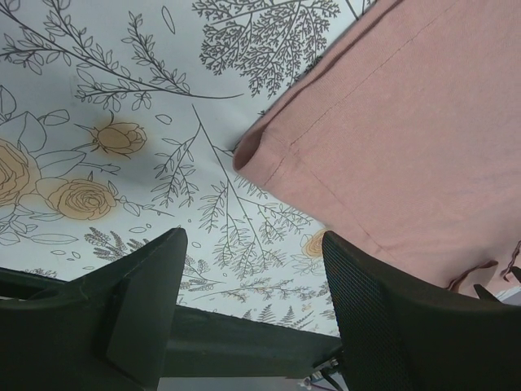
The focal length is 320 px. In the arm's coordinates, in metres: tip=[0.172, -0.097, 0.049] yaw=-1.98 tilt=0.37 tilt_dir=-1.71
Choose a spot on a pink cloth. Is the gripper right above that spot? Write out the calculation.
Pink cloth: pixel (393, 144)
Where the gripper would land: (227, 185)
Gap right in the picture ≈ 0.102 m
Gap up in the picture ≈ 0.006 m
Picture right, in the arm's axes = (cos(yaw), sin(yaw)) = (cos(-1.98), sin(-1.98)) = (-0.398, -0.917)
Picture up, in the arm's axes = (-sin(yaw), cos(yaw)) = (0.917, -0.398)
Move = gap right × picture right + gap up × picture up = 0.102 × (-0.398, -0.917) + 0.006 × (0.917, -0.398) = (-0.035, -0.096) m
Goal = tip + move = (0.172, -0.097) + (-0.035, -0.096) = (0.137, -0.193) m
Length of the move = √((-0.035)² + (-0.096)²) = 0.102 m
Lined up (within 0.02 m)? 0.102 ≥ 0.02, so no
